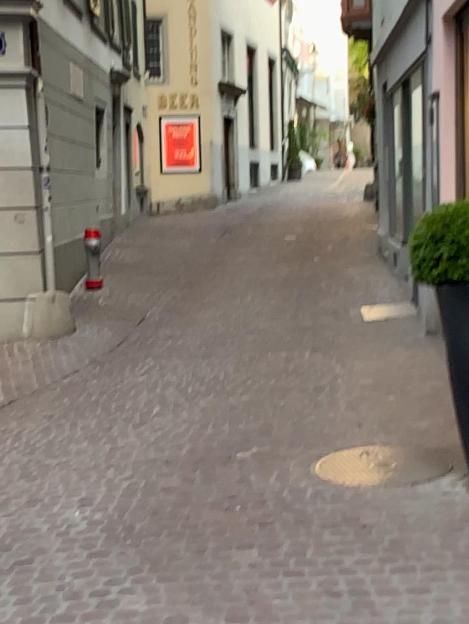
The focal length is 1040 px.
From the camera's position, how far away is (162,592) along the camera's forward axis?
3856 millimetres

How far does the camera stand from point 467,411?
15.9ft

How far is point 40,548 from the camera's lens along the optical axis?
448 centimetres

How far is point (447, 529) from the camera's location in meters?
4.31

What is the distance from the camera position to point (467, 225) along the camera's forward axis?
490 cm

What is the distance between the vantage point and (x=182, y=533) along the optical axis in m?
4.50

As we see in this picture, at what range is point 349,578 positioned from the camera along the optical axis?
12.6 feet
